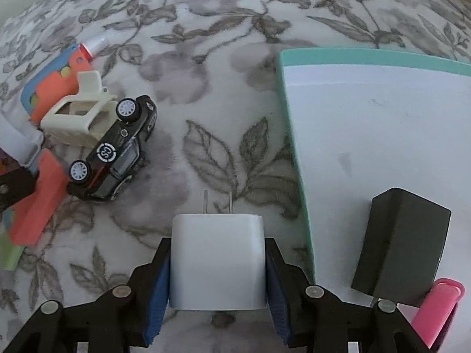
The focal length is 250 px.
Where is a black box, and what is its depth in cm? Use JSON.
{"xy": [407, 227], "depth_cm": 8.5}
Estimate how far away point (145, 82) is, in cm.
17.3
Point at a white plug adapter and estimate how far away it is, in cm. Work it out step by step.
Location: (218, 250)
Endpoints: (170, 261), (264, 261)
Size in the image = 264 − 170 = 94 px
Actual size ≈ 3.9 cm
Distance from the camera = focal length × actual size ÷ size in the image = 250 × 3.9 ÷ 94 = 10.4 cm
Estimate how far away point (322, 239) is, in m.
0.118
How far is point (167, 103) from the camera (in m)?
0.163
